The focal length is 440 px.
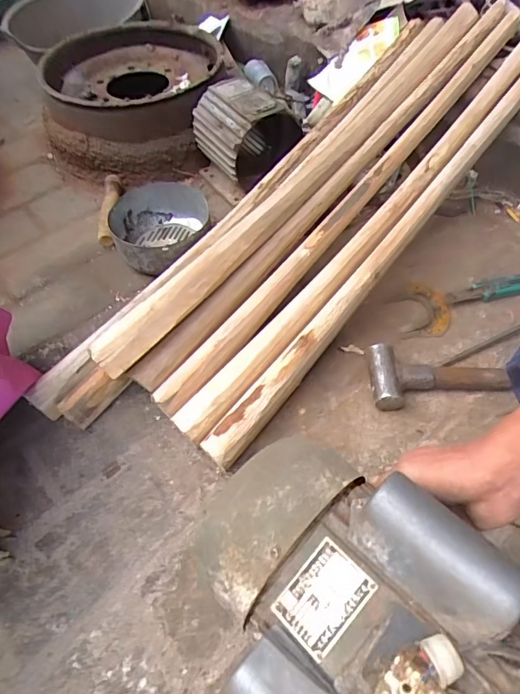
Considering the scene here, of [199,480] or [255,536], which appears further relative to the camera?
[199,480]

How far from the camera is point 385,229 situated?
2.327 ft

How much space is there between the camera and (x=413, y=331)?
696 millimetres

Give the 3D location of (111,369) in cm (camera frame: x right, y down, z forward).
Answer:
(-19.1, 2.9, 57.0)

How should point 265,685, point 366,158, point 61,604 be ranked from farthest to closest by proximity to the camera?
1. point 366,158
2. point 61,604
3. point 265,685

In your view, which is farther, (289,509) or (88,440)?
(88,440)

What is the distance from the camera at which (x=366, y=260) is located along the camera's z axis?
67.3cm

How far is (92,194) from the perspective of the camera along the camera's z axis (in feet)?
3.218

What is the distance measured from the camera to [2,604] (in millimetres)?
505

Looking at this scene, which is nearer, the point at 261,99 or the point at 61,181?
the point at 261,99

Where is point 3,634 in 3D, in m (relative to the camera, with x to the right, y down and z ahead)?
(-0.283, 0.317, 0.489)

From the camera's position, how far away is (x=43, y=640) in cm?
48.2

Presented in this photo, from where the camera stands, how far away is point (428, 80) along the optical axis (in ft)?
2.679

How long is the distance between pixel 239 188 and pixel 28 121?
0.769 meters

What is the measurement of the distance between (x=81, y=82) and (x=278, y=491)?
110.0 centimetres

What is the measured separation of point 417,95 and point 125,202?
0.570m

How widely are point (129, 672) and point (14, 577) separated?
176 millimetres

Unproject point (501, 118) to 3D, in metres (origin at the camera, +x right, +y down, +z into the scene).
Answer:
(0.417, -0.393, 0.764)

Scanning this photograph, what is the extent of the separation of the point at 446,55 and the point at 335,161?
34.3 centimetres

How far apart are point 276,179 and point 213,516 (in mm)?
610

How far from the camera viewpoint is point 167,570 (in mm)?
514

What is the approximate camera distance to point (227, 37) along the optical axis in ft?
3.753

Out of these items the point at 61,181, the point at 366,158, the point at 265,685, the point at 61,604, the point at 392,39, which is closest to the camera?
the point at 265,685
